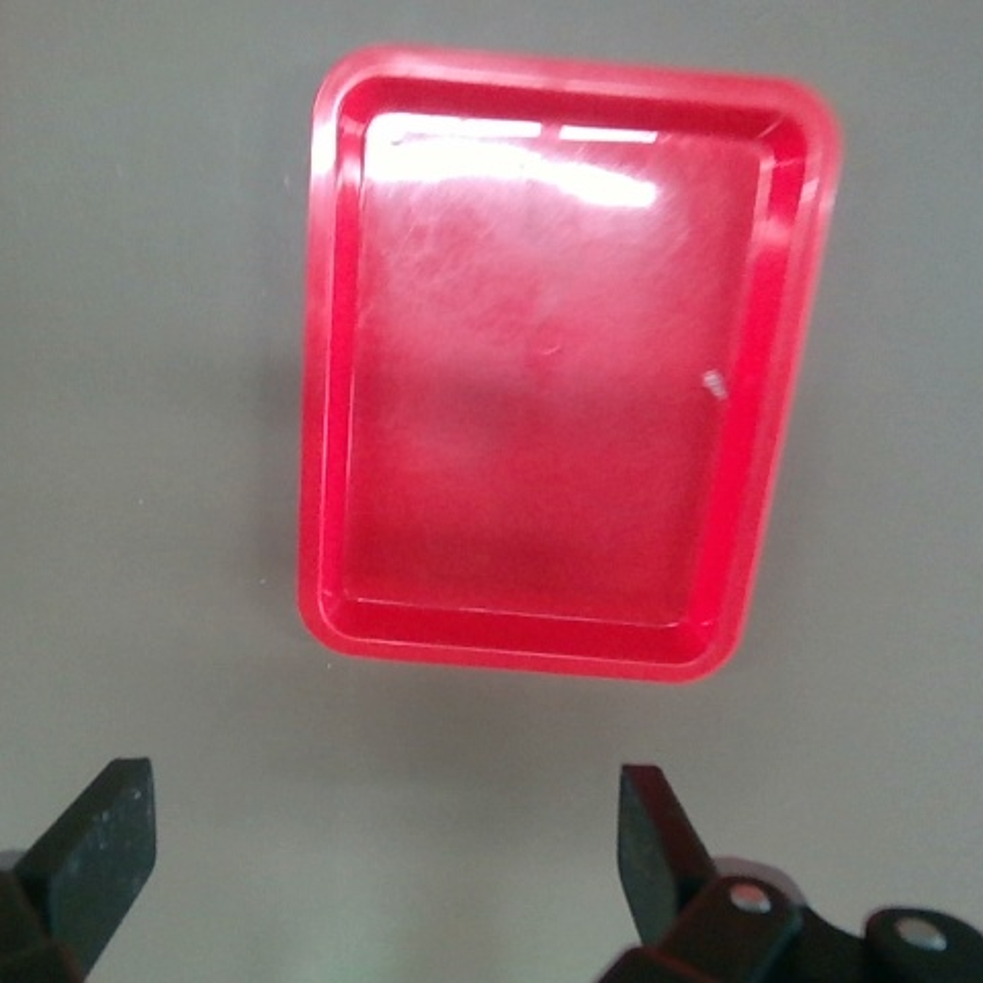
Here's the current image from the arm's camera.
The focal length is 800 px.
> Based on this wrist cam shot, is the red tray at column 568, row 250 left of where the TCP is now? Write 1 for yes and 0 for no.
0
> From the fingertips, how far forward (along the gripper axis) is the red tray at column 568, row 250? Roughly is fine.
Around 29 cm.
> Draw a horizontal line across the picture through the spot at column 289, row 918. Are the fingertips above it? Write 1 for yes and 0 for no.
1.
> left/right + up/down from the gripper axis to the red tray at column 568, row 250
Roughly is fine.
Right 8 cm and up 16 cm.
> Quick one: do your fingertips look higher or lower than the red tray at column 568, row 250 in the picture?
Lower.
